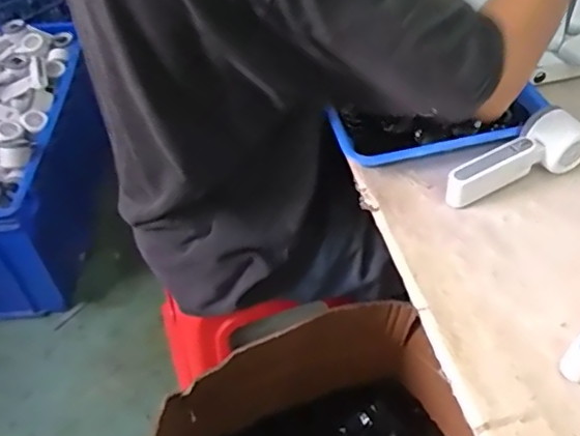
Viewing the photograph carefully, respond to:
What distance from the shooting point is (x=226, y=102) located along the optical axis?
58.2 cm

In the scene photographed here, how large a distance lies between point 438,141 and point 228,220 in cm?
27.0

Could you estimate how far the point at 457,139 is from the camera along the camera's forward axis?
2.128 ft

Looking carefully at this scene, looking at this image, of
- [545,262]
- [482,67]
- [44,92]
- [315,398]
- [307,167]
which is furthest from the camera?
[44,92]

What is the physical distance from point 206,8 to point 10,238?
2.955 feet

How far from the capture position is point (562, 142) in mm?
603

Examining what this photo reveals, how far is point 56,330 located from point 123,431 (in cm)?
31.0

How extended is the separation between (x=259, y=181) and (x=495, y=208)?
0.272 m

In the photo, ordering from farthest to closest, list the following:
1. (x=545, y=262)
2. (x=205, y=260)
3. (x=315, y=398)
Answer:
(x=315, y=398) → (x=205, y=260) → (x=545, y=262)

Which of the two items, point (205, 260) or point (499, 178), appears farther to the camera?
point (205, 260)

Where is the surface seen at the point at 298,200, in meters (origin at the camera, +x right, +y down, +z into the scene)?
(0.011, -0.022, 0.726)

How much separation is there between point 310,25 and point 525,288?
1.015 ft

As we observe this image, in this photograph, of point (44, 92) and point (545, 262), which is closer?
point (545, 262)

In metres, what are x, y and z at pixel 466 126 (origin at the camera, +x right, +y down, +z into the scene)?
(0.202, -0.104, 0.662)

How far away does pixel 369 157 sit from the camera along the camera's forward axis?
636mm

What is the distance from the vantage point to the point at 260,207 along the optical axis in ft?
2.381

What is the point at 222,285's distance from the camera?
79.5 cm

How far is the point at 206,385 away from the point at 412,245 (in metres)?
0.396

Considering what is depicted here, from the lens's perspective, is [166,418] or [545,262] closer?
[545,262]

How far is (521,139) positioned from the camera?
1.979ft

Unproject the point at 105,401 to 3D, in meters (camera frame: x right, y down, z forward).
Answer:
(-0.395, 0.391, 1.305)

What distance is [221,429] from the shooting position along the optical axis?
40.29 inches

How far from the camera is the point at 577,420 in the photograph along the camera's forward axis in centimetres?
45.5
